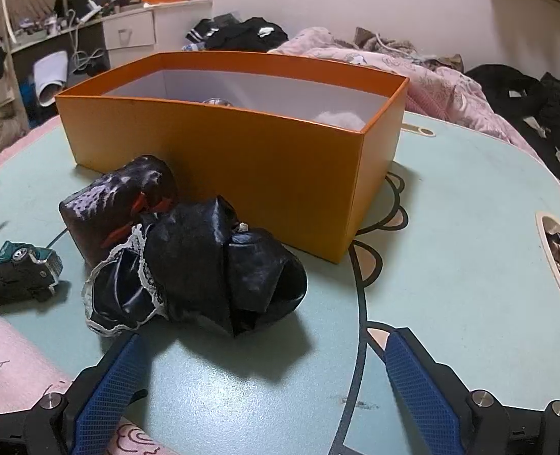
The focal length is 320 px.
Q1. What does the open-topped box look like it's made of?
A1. Cardboard or stiff paper

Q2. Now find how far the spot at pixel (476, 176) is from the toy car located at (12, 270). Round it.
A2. 32 cm

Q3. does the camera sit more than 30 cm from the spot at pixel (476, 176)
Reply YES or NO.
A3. NO

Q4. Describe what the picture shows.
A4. A robot gripper reaches over a pale blue-green surface holding an open orange box, a crumpled black item with lacy trim, a dark wrapped item and a small toy car, with piles of cloth behind.

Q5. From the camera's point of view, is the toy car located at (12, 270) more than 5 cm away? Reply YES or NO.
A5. YES

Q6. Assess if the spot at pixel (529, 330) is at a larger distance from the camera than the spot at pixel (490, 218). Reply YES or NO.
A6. NO

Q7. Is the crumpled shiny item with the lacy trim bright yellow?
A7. No, it's black.

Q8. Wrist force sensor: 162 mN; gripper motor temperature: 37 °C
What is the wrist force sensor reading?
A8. The wrist force sensor reads 162 mN.

